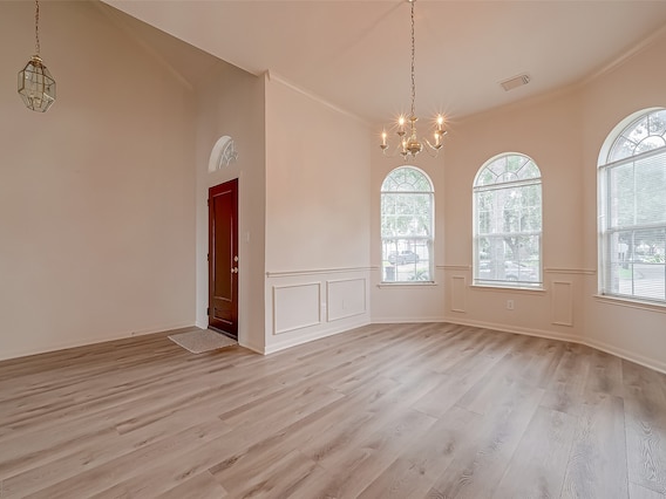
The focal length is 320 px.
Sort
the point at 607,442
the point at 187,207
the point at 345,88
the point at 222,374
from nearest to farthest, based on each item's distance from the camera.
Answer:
the point at 607,442 < the point at 222,374 < the point at 345,88 < the point at 187,207

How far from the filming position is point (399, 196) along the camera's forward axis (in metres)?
5.23

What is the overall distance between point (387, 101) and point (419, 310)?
3197 mm

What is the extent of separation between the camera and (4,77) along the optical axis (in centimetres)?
363

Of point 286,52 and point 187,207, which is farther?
point 187,207

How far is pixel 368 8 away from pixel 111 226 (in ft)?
13.4

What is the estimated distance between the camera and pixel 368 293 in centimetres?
506

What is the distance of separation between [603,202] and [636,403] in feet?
7.71

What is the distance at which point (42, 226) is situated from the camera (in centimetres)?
387

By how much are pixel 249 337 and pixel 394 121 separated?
152 inches

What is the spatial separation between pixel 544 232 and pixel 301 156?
11.2 feet

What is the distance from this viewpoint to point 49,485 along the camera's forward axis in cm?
168

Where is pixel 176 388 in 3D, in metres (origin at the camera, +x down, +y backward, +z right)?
(1.21, -2.81, -1.35)

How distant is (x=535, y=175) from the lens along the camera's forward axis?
4.35 m

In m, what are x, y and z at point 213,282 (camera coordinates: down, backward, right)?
(0.49, -4.70, -1.73)

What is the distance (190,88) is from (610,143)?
5803mm

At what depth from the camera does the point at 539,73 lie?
367 centimetres

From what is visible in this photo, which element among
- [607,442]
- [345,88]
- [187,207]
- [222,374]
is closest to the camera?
[607,442]

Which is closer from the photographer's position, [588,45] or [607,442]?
[607,442]

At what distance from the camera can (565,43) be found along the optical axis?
3.13m

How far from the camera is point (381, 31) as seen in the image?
3.00 m

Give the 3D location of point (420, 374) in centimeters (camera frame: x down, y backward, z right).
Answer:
(120, -303, 84)

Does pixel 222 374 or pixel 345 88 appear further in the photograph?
pixel 345 88
